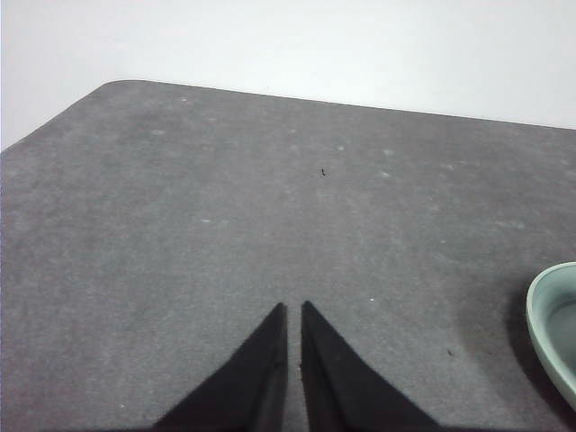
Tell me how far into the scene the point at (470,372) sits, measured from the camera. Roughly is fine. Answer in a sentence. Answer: From the viewpoint of this photo, the point at (470,372) is 26 cm away.
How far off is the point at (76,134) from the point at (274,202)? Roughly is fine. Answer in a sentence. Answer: In the real scene, the point at (274,202) and the point at (76,134) are separated by 27 cm, point to point.
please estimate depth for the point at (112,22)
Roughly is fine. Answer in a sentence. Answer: The camera sees the point at (112,22) at a depth of 64 cm.
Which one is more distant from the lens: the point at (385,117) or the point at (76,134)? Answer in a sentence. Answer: Out of the point at (385,117) and the point at (76,134), the one further from the camera is the point at (385,117).
